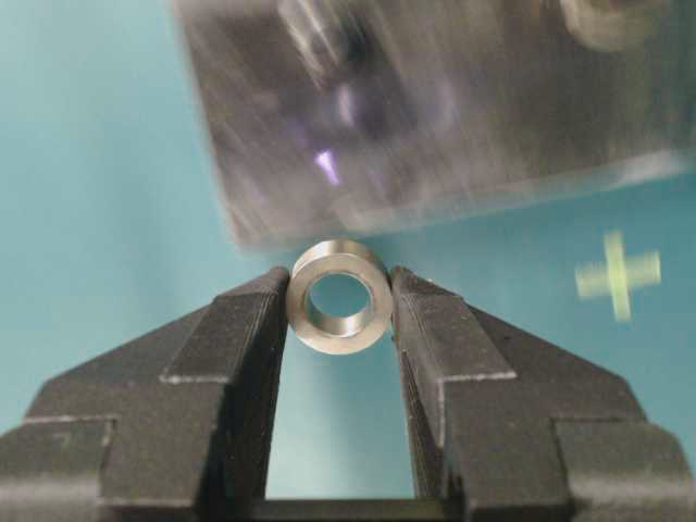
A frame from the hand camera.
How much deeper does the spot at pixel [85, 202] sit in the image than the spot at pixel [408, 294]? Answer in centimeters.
About 11cm.
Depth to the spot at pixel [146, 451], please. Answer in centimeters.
Close to 8cm.
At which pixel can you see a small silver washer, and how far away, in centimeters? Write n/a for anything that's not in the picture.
[339, 297], 25cm
